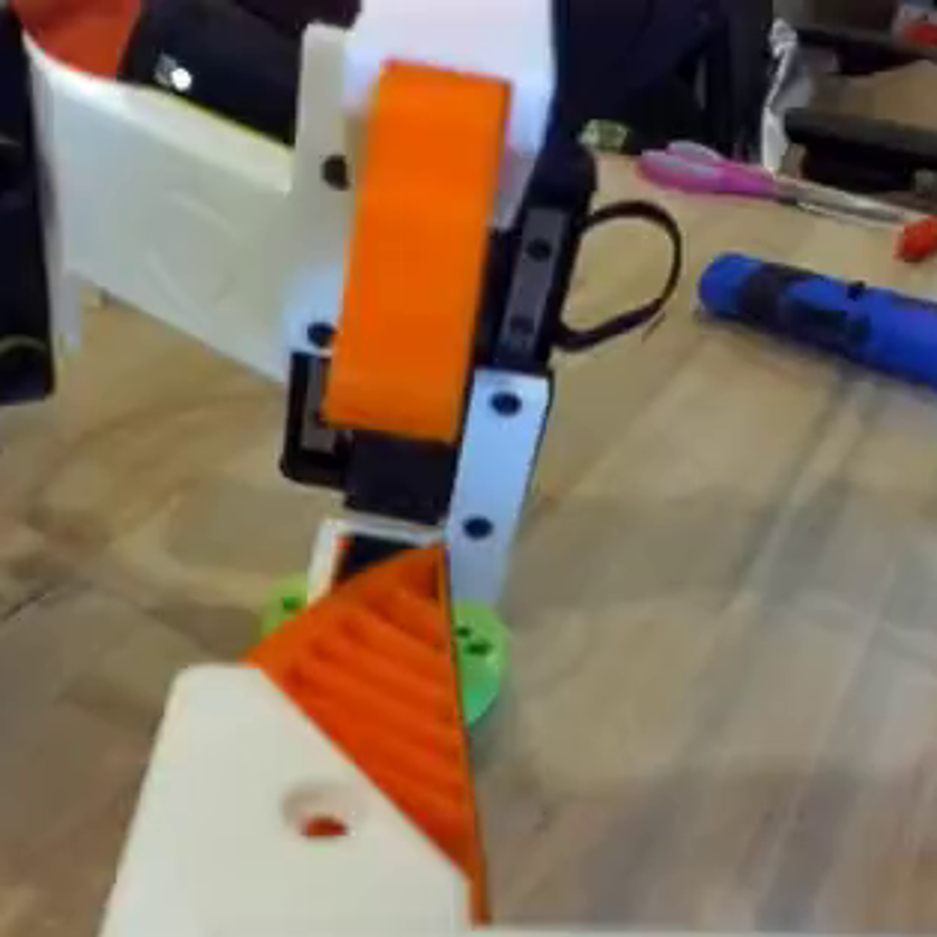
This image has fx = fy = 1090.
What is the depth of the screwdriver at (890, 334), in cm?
59.7
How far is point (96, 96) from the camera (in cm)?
27.7
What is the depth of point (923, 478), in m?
0.550
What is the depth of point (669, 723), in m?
0.395
